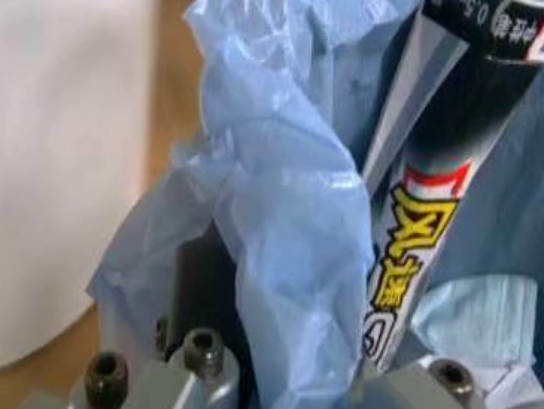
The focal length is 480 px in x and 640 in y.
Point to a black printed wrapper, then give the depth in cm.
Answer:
(422, 229), 17.1 cm

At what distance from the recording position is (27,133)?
0.260 metres

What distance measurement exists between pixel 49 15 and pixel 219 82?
0.574ft

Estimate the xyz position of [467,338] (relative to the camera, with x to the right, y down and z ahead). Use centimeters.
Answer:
(8.1, 4.2, 21.4)

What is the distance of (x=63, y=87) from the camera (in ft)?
0.872

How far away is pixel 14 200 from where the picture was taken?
27.8 cm

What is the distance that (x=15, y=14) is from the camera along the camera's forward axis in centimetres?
21.8

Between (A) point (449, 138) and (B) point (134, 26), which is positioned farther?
(B) point (134, 26)

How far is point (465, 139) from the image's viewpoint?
159 millimetres

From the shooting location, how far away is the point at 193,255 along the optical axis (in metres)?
0.117

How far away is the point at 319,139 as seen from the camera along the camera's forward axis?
0.332ft

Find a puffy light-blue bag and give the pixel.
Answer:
(285, 212)

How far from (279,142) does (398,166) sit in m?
0.080

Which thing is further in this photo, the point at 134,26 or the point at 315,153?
the point at 134,26

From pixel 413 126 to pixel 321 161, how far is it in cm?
7.2

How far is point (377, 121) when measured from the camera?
167mm

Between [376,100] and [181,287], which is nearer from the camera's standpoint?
[181,287]

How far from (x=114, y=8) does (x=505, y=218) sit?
0.223 m

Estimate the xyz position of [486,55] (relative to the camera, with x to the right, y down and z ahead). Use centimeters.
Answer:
(6.0, -3.2, 14.8)
